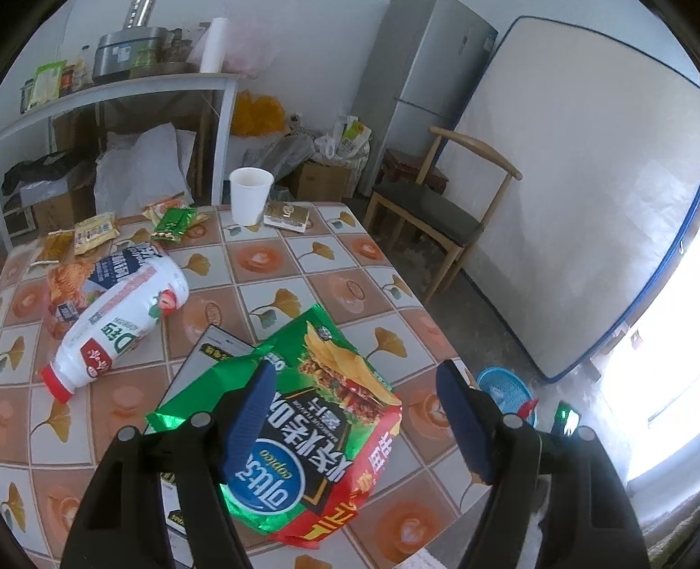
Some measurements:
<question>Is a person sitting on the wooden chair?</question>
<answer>No, the wooden chair is unoccupied.</answer>
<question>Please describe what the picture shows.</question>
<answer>The picture shows a black two-part gripper above a patterned table holding a large green and red snack bag, a white bottle with a red cap, a white cup and small packets, with a wooden chair, a grey refrigerator and a cluttered shelf behind it.</answer>
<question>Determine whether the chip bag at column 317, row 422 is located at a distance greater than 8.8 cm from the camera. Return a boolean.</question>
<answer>True</answer>
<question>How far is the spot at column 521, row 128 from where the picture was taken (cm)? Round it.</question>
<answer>108 cm</answer>
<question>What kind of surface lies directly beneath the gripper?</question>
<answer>It is a table covered in a checkered pattern of brown and white squares decorated with leaf and coffee cup motifs.</answer>
